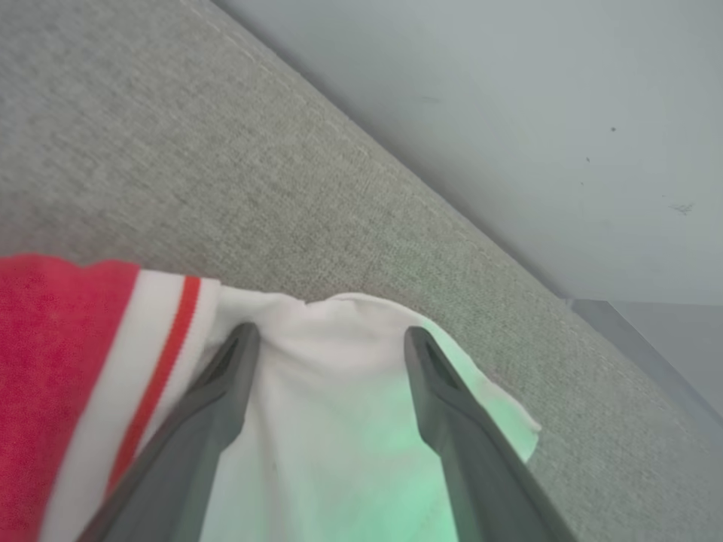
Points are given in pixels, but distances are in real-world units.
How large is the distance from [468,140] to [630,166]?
0.071 meters

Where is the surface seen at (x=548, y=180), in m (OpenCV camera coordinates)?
(0.095, -0.046, 0.198)

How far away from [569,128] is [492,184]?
0.187ft

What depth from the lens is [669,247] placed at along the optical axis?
20.4 cm

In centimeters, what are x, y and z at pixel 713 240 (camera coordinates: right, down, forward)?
(16.6, -1.4, 18.6)

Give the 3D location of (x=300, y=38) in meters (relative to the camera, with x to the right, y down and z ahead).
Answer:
(-0.030, -0.113, 0.176)

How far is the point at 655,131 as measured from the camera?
151 mm

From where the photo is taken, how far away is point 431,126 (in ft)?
0.654

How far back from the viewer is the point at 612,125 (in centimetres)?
15.6

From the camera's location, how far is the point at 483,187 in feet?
0.737

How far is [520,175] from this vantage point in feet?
0.667

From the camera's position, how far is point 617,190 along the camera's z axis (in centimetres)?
18.4

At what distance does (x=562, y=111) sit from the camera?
16.1cm

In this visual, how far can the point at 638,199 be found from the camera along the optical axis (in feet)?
0.602
